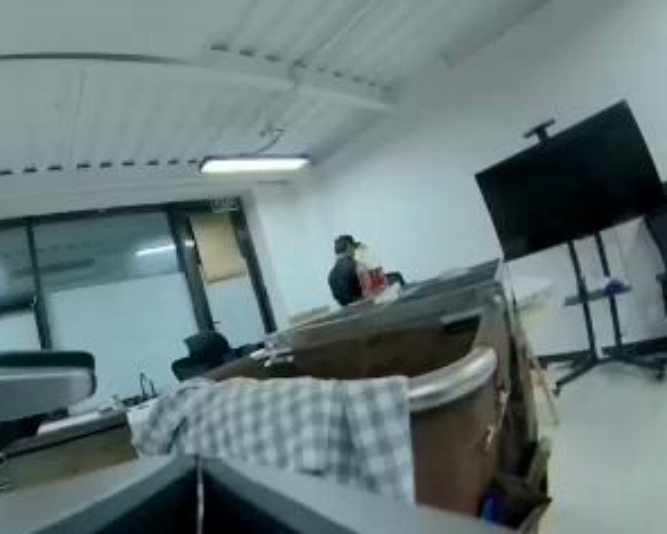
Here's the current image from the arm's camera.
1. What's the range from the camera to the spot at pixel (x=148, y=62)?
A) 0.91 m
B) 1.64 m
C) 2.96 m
B) 1.64 m
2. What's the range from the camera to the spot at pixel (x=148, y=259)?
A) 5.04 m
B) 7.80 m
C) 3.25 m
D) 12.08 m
C) 3.25 m
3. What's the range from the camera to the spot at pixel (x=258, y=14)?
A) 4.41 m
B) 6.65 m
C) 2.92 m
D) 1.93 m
D) 1.93 m
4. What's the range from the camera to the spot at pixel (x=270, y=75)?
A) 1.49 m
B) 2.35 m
B) 2.35 m
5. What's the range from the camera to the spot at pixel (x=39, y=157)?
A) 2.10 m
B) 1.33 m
A) 2.10 m
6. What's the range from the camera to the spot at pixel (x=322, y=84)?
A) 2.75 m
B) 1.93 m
A) 2.75 m
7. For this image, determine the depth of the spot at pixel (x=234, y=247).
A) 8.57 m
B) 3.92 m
B) 3.92 m
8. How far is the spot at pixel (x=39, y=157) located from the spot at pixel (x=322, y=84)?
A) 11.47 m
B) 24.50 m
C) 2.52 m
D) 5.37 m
C) 2.52 m
